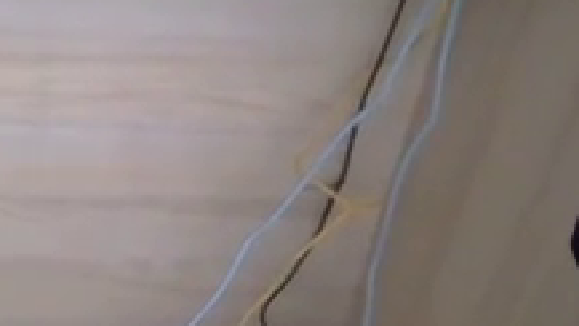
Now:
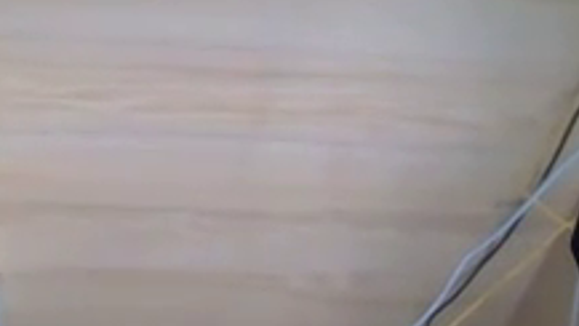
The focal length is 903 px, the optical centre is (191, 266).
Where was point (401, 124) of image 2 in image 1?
[188, 107]
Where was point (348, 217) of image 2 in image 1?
[156, 203]
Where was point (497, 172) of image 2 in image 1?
[299, 156]
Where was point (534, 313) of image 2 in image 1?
[361, 301]
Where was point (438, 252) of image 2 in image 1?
[259, 238]
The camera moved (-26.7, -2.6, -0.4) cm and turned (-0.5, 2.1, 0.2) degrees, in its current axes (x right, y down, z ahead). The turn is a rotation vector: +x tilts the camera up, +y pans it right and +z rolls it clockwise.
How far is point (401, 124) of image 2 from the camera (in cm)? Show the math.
Same point in image 1: (188, 107)
Lens distortion: small
Without the rotation = (188, 107) rotated by (0.5, -2.1, -0.2) degrees = (154, 99)
Parallax in x = 154 - 401 = -247 px
Pixels from centre = 154 - 191 = -37 px
Depth = (focal length * move right - pixels from centre * move ahead) / parallax = (903 * (-26.7) - (-37) * (-0.4)) / (-247) = (-24110.1 - 14.8) / (-247) = -24124.9 / (-247) = 97.7 cm
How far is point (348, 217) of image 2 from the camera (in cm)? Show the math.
Same point in image 1: (156, 203)
Lens distortion: small
Without the rotation = (156, 203) rotated by (0.5, -2.1, -0.2) degrees = (123, 195)
Parallax in x = 123 - 348 = -225 px
Pixels from centre = 123 - 191 = -68 px
Depth = (focal length * move right - pixels from centre * move ahead) / parallax = (903 * (-26.7) - (-68) * (-0.4)) / (-225) = (-24110.1 - 27.2) / (-225) = -24137.3 / (-225) = 107.3 cm
